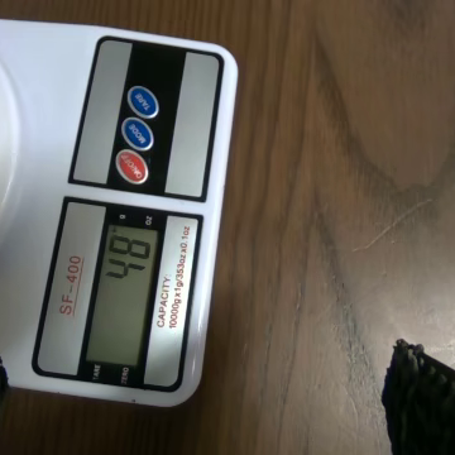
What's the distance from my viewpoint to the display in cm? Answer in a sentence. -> From where the picture was taken, the display is about 16.0cm away.
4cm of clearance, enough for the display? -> yes
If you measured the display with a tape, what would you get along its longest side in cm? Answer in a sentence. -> Measured along its longest side, the display is about 5.2cm.
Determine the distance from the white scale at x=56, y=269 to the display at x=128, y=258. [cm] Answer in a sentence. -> In the real scene, the white scale at x=56, y=269 and the display at x=128, y=258 are separated by 2.8cm, point to point.
